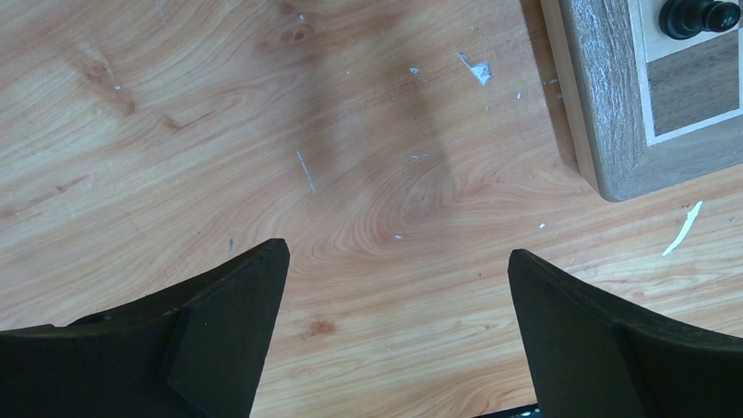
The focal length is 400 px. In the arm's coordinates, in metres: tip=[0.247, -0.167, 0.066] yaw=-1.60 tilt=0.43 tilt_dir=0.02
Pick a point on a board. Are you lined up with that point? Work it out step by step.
Board: pixel (675, 108)
Going straight down, the gripper lands at: (401, 190)
Offset right in the picture ≈ 0.104 m
Offset up in the picture ≈ 0.050 m
Picture right, in the arm's axes = (cos(yaw), sin(yaw)) = (cos(-1.60), sin(-1.60)) = (-0.029, -1.000)
Picture up, in the arm's axes = (-sin(yaw), cos(yaw)) = (1.000, -0.029)
Move = offset right × picture right + offset up × picture up = 0.104 × (-0.029, -1.000) + 0.050 × (1.000, -0.029) = (0.047, -0.105) m
Goal = tip + move = (0.247, -0.167) + (0.047, -0.105) = (0.294, -0.272) m
Distance to move = √(0.047² + (-0.105)²) = 0.115 m
Lined up (within 0.02 m)? 0.115 ≥ 0.02, so no
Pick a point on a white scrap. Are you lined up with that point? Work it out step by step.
White scrap: pixel (697, 208)
Going straight down, the gripper lands at: (401, 190)
Offset right in the picture ≈ 0.149 m
Offset up in the picture ≈ -0.006 m
Picture right, in the arm's axes = (cos(yaw), sin(yaw)) = (cos(-1.60), sin(-1.60)) = (-0.029, -1.000)
Picture up, in the arm's axes = (-sin(yaw), cos(yaw)) = (1.000, -0.029)
Move = offset right × picture right + offset up × picture up = 0.149 × (-0.029, -1.000) + (-0.006) × (1.000, -0.029) = (-0.010, -0.149) m
Goal = tip + move = (0.247, -0.167) + (-0.010, -0.149) = (0.237, -0.316) m
Distance to move = √((-0.010)² + (-0.149)²) = 0.149 m
Lined up (within 0.02 m)? 0.149 ≥ 0.02, so no
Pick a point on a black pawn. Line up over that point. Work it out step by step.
Black pawn: pixel (694, 14)
Going straight down, the gripper lands at: (401, 190)
Offset right in the picture ≈ 0.093 m
Offset up in the picture ≈ 0.082 m
Picture right, in the arm's axes = (cos(yaw), sin(yaw)) = (cos(-1.60), sin(-1.60)) = (-0.029, -1.000)
Picture up, in the arm's axes = (-sin(yaw), cos(yaw)) = (1.000, -0.029)
Move = offset right × picture right + offset up × picture up = 0.093 × (-0.029, -1.000) + 0.082 × (1.000, -0.029) = (0.079, -0.095) m
Goal = tip + move = (0.247, -0.167) + (0.079, -0.095) = (0.326, -0.262) m
Distance to move = √(0.079² + (-0.095)²) = 0.124 m
Already lined up (within 0.02 m)? 0.124 ≥ 0.02, so no
